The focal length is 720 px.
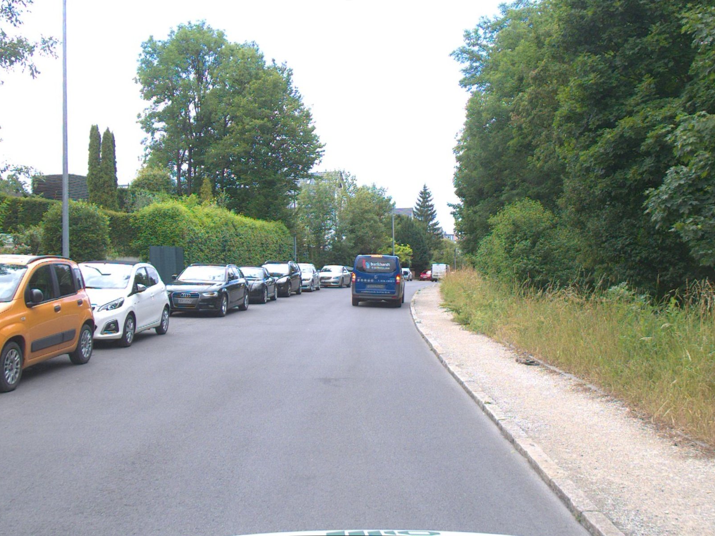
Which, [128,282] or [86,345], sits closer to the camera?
[86,345]

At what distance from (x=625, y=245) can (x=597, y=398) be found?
970 cm

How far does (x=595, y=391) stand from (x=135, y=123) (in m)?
46.4

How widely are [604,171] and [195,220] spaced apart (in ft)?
59.1

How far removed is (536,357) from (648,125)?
6.62 metres

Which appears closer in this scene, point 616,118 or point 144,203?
point 616,118

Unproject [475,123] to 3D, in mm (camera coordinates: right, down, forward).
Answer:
(6279, -7371, 38487)

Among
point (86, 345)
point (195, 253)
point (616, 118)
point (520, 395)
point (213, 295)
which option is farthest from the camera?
point (195, 253)

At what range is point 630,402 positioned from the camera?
741 cm

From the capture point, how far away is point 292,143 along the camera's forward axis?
165 feet

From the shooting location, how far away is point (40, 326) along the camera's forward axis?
29.5 feet

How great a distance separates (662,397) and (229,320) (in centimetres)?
1351

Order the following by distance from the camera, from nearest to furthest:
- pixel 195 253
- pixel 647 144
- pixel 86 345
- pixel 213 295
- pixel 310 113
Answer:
pixel 86 345 → pixel 647 144 → pixel 213 295 → pixel 195 253 → pixel 310 113

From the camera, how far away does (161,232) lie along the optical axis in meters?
28.1

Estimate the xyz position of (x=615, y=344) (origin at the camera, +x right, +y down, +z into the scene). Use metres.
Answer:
(3.09, 0.88, 8.70)

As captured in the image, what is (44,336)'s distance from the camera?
907cm

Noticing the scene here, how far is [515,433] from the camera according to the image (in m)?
6.44

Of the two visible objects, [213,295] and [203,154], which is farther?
[203,154]

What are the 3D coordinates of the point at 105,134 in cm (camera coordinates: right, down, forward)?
(-1136, -572, 3228)

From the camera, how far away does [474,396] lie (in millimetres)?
8567

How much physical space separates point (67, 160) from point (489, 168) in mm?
26320

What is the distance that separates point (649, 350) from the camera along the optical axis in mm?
7695

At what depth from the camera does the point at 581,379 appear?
29.3ft
